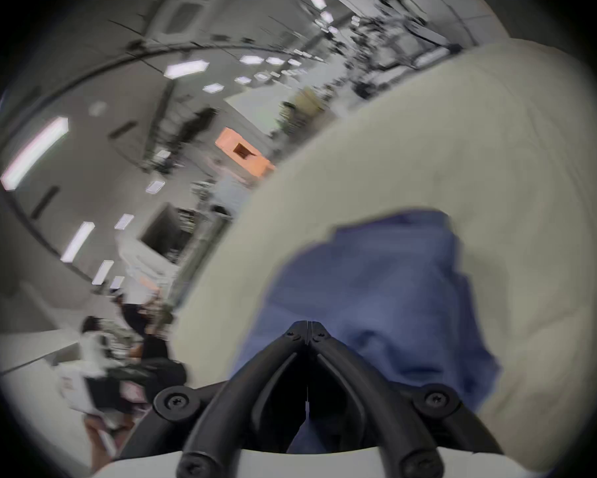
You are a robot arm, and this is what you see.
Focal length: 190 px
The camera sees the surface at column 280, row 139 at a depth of 6.818 m.
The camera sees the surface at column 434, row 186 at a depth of 0.165 m.
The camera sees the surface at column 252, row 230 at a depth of 0.602 m.
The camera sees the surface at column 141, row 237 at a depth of 5.051 m.
